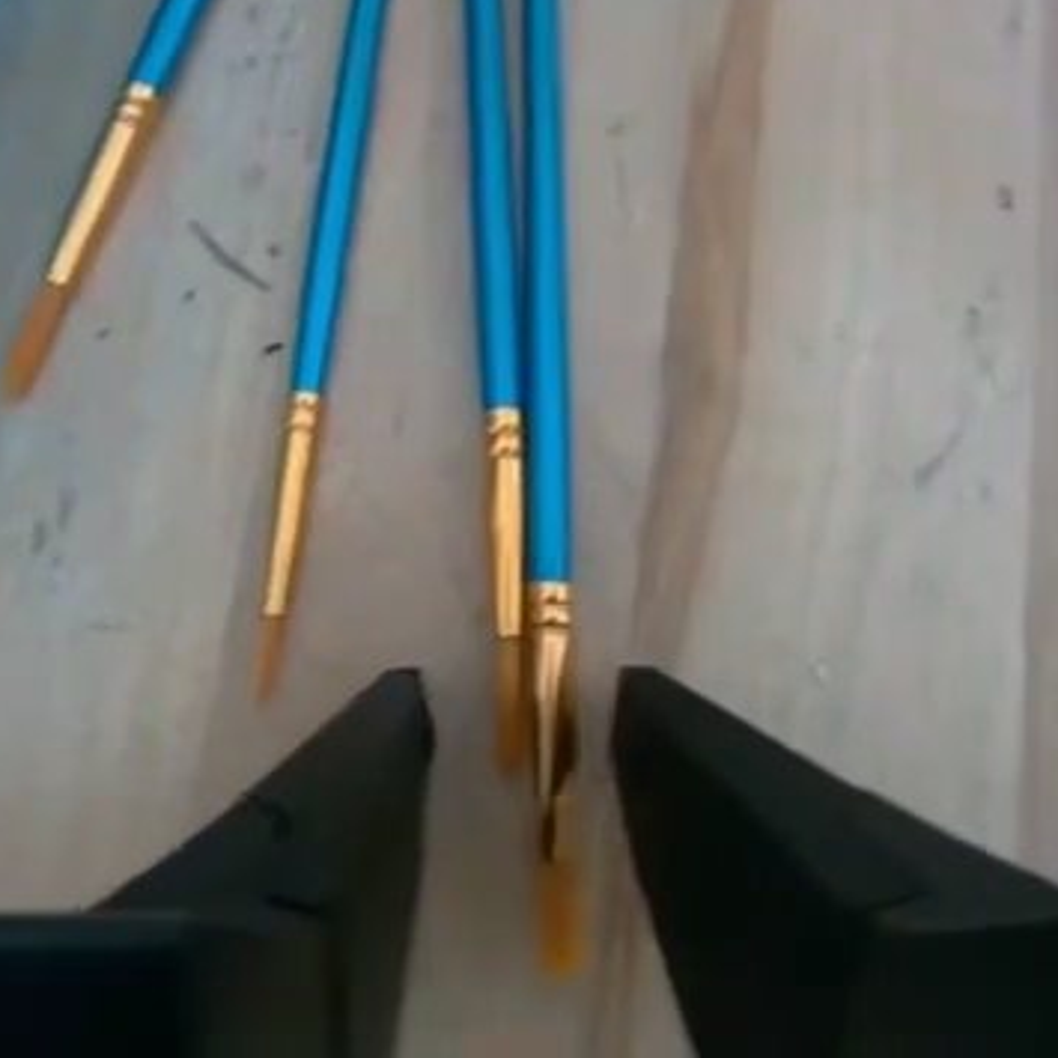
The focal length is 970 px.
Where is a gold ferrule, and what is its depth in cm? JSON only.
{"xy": [111, 168], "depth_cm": 11.2}
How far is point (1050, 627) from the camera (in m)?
0.108
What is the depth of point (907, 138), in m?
0.114
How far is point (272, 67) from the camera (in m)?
0.115
